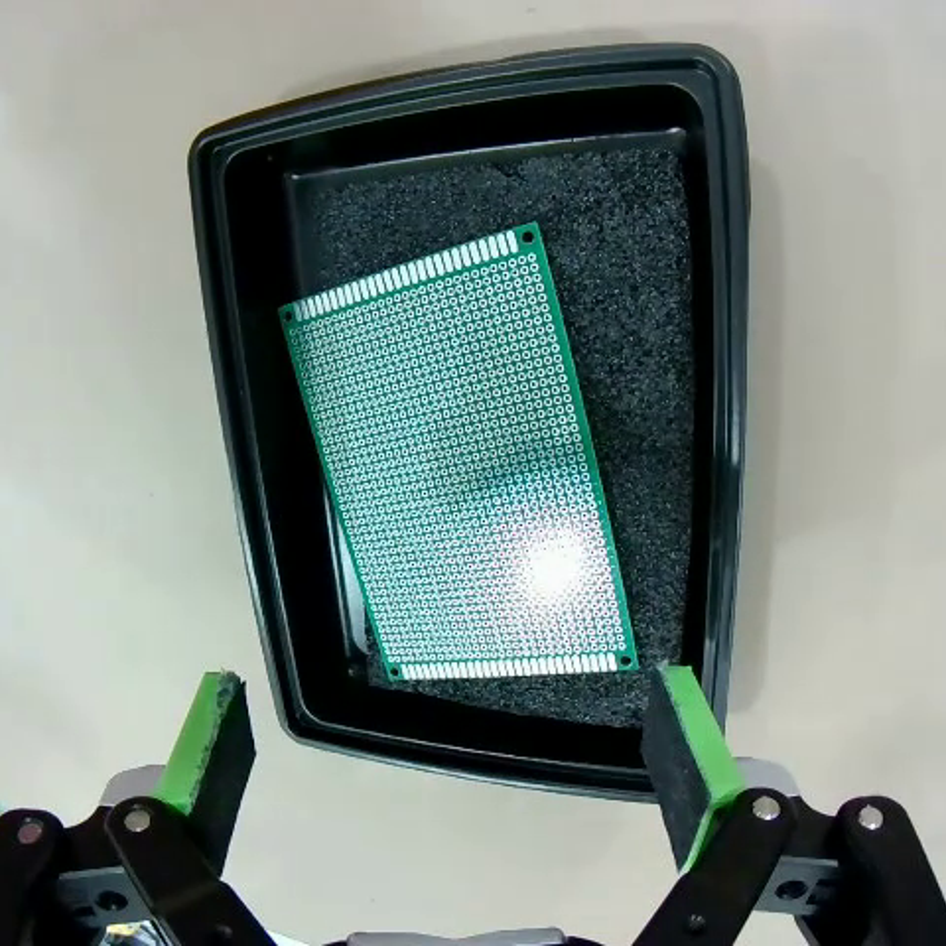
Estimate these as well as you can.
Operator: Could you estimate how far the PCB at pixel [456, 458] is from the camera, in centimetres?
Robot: Around 19 centimetres.
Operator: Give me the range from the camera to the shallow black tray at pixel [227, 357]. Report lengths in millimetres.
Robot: Around 188 millimetres.
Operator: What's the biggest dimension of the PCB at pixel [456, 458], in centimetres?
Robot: Around 12 centimetres.
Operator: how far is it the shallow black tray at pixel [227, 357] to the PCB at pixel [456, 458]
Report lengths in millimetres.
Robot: Around 69 millimetres.
